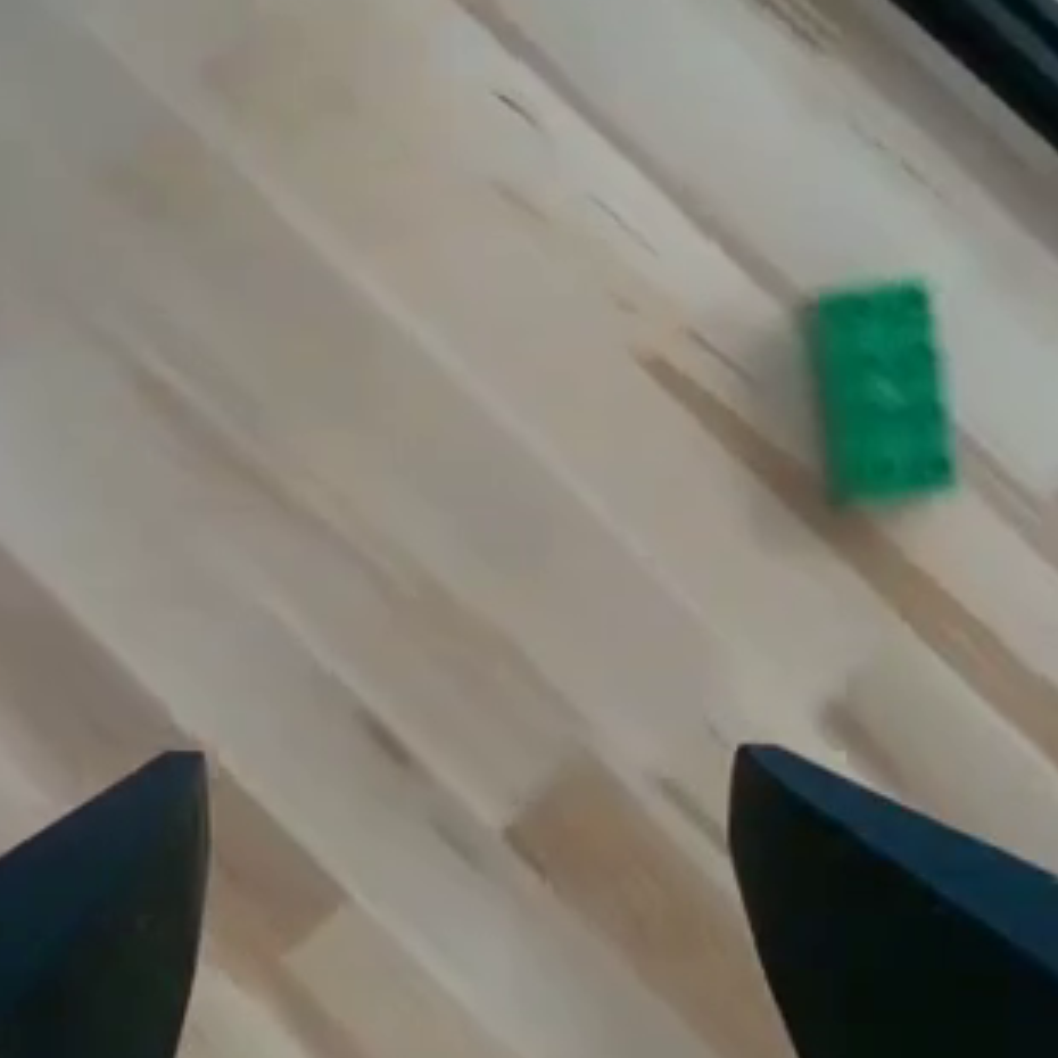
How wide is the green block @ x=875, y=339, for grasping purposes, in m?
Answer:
roughly 0.033 metres
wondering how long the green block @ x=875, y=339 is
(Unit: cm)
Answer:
roughly 6.1 centimetres
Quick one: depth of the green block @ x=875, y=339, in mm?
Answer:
roughly 321 millimetres
